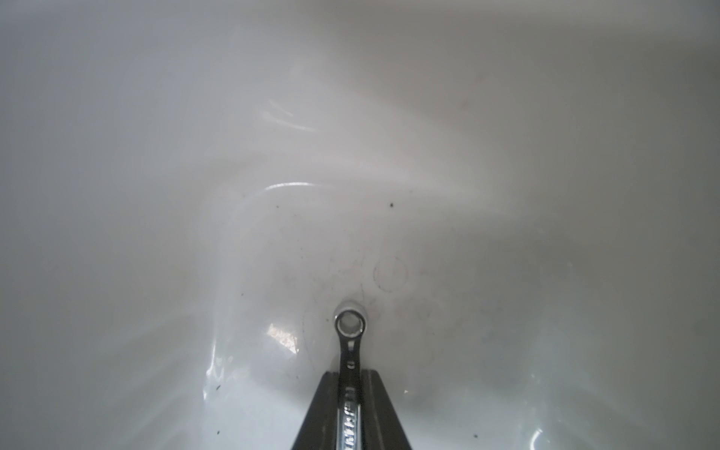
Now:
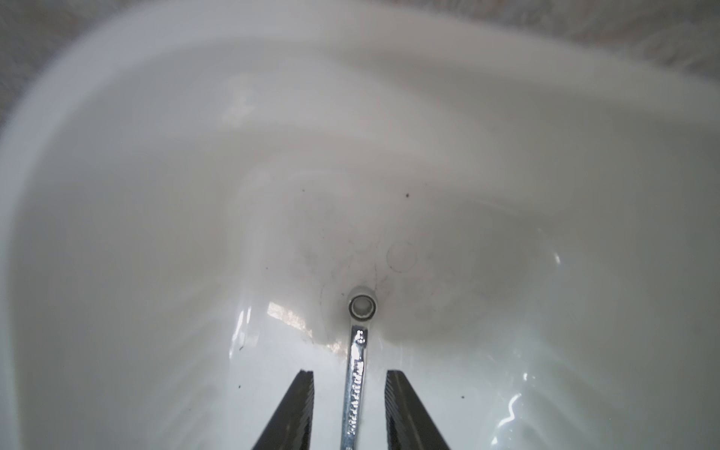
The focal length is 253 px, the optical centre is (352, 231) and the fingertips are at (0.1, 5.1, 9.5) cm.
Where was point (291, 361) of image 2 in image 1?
[276, 400]
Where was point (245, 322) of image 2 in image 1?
[222, 356]
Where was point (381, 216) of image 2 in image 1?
[365, 229]
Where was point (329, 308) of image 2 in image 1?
[312, 336]
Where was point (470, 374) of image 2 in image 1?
[481, 407]
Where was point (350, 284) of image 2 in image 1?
[334, 305]
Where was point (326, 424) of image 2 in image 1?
out of view
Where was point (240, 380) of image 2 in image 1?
[219, 425]
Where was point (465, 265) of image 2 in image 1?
[463, 280]
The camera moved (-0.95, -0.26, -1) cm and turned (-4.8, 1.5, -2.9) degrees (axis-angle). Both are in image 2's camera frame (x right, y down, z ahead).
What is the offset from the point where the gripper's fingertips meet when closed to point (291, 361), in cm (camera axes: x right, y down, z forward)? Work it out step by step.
Match in image 1: (276, 400)
Lens distortion: small
With the camera's turn undone = (276, 400) rotated by (4.8, -1.5, 2.9) degrees = (265, 368)
Shift in x = 265 - 291 = -26 px
Pixels from centre = 265 - 352 = -87 px
Depth = (focal length × move right - pixels from centre × move ahead) / shift = (253 × (-0.95) - (-87) × (-1)) / (-26) = (-240.35 - 87) / (-26) = -327.35 / (-26) = 12.6 cm
Right of the camera ≈ -3.0 cm
Down from the camera ≈ 6.0 cm
From the fingertips = (right, down, depth) - fingertips = (-3.0, 6.0, 12.6) - (0.1, 5.1, 9.5) = (-3.1, 0.9, 3.1) cm
Between the fingers? no
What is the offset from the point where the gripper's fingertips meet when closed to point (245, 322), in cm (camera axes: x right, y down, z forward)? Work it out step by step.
Match in image 1: (222, 356)
Lens distortion: small
With the camera's turn undone = (222, 356) rotated by (4.8, -1.5, 2.9) degrees = (213, 326)
Shift in x = 213 - 245 = -32 px
Pixels from centre = 213 - 352 = -139 px
Depth = (focal length × move right - pixels from centre × move ahead) / shift = (253 × (-0.95) - (-139) × (-1)) / (-32) = (-240.35 - 139) / (-32) = -379.35 / (-32) = 11.9 cm
Right of the camera ≈ -5.0 cm
Down from the camera ≈ 3.9 cm
From the fingertips = (right, down, depth) - fingertips = (-5.0, 3.9, 11.9) - (0.1, 5.1, 9.5) = (-5.1, -1.2, 2.4) cm
Between the fingers? no
